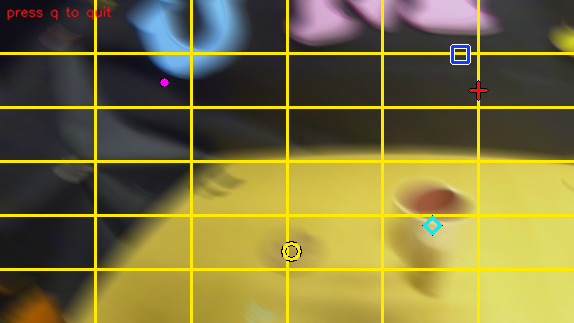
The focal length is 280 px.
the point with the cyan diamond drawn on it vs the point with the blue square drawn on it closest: point with the cyan diamond drawn on it
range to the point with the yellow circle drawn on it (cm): 40.3
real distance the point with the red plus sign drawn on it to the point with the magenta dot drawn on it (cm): 78.1
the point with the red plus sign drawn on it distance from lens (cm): 42.9
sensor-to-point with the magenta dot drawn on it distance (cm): 72.1
